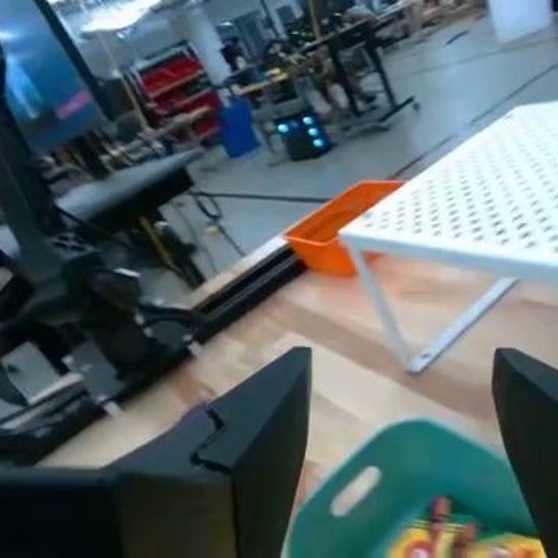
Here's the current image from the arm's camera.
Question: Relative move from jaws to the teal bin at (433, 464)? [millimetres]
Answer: 32 mm to the right, 137 mm down, 132 mm forward

